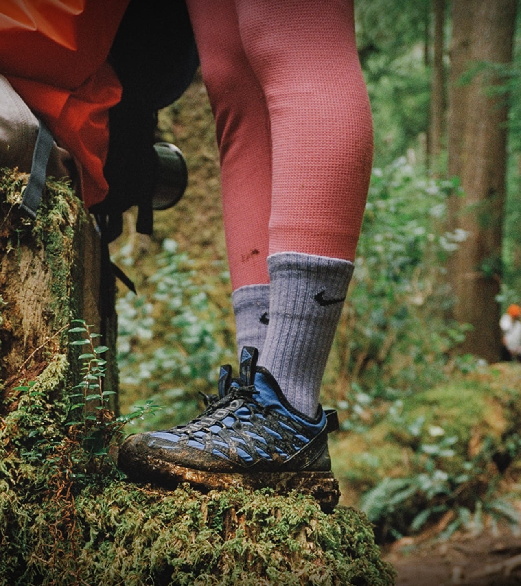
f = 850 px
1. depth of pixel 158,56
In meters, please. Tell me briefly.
Seen from the camera, pixel 158,56 lies at a depth of 1.372m.
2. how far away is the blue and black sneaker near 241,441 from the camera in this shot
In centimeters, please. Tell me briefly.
From the lens, the blue and black sneaker near 241,441 is about 103.5cm away.
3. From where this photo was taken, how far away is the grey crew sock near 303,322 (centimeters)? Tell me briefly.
The distance between the lens and the grey crew sock near 303,322 is 110.1cm.
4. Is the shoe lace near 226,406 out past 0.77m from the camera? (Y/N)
Y
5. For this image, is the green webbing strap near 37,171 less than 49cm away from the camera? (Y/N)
N
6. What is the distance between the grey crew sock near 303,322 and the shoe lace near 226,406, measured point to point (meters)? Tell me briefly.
The grey crew sock near 303,322 and the shoe lace near 226,406 are 0.147m apart.
